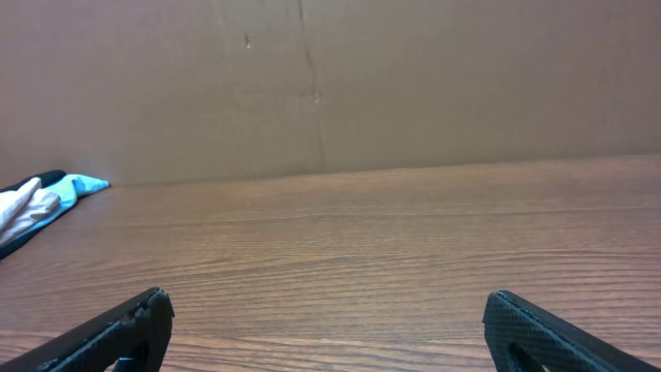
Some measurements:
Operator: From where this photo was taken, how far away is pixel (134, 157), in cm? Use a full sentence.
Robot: The distance between the lens and pixel (134, 157) is 69.2 cm.
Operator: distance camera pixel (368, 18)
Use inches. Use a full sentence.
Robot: Pixel (368, 18) lies at roughly 21.0 in from the camera.
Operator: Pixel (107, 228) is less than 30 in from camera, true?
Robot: yes
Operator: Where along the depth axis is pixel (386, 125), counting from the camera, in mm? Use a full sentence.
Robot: From where the picture was taken, pixel (386, 125) is about 608 mm away.
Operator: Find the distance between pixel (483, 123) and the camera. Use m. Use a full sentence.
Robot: From the viewpoint of this photo, pixel (483, 123) is 0.588 m away.
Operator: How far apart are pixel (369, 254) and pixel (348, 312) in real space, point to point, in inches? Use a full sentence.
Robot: Taking depth into account, pixel (369, 254) and pixel (348, 312) are 3.7 in apart.
